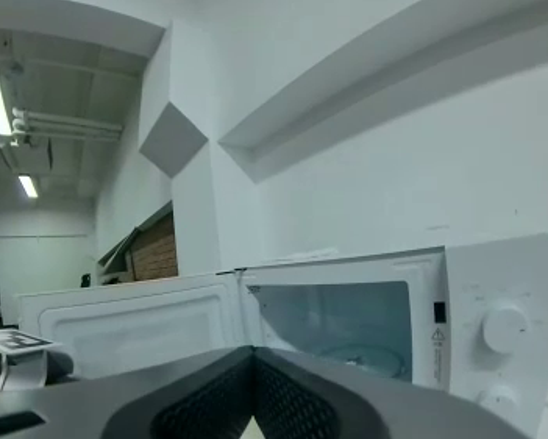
### What's the camera depth reading for the surface at <233, 308> in cm?
40.0 centimetres.

### Looking at this photo, what's the depth of the surface at <423, 235> in cm?
50.6 centimetres.

### Work out how far the microwave at pixel <387, 311> is from the camera's viewpoint. Measure in cm.
47.5 centimetres.

### closer one? the surface at <384, 153> / the surface at <261, 150>
The surface at <384, 153>.

